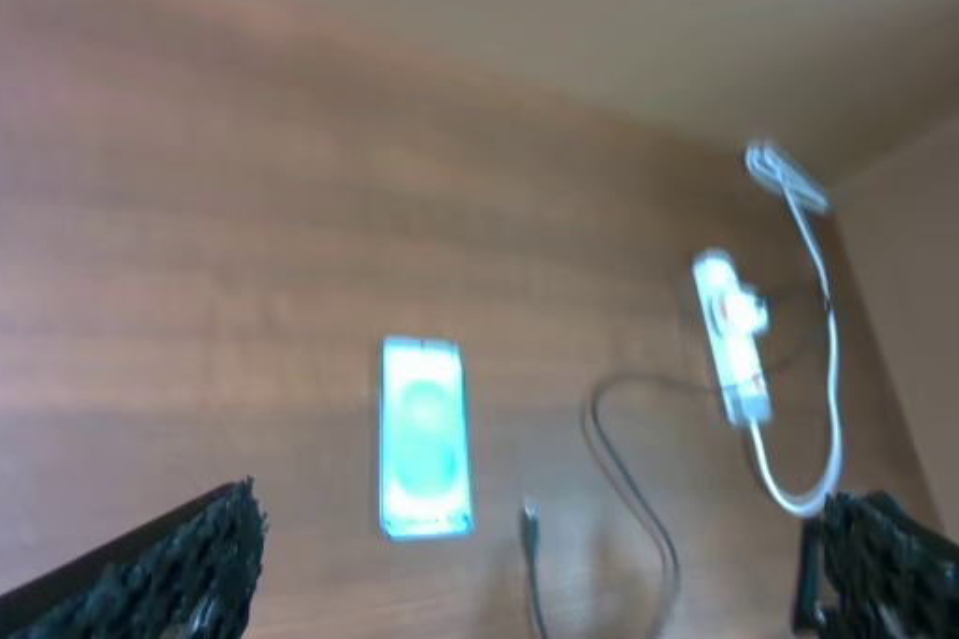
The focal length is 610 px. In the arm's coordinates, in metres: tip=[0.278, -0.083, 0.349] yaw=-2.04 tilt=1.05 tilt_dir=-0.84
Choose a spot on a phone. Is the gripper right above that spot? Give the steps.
Phone: at (425, 402)
Spot straight below the gripper: (226, 590)
Gap right in the picture ≈ 0.113 m
Gap up in the picture ≈ 0.142 m
Picture right, in the arm's axes = (cos(yaw), sin(yaw)) = (cos(-2.04), sin(-2.04)) = (-0.452, -0.892)
Picture up, in the arm's axes = (-sin(yaw), cos(yaw)) = (0.892, -0.452)
Move = gap right × picture right + gap up × picture up = 0.113 × (-0.452, -0.892) + 0.142 × (0.892, -0.452) = (0.076, -0.165) m
Target = tip + move = (0.278, -0.083) + (0.076, -0.165) = (0.354, -0.248) m
Distance to move = √(0.076² + (-0.165)²) = 0.182 m
Lined up (within 0.02 m)? 0.182 ≥ 0.02, so no
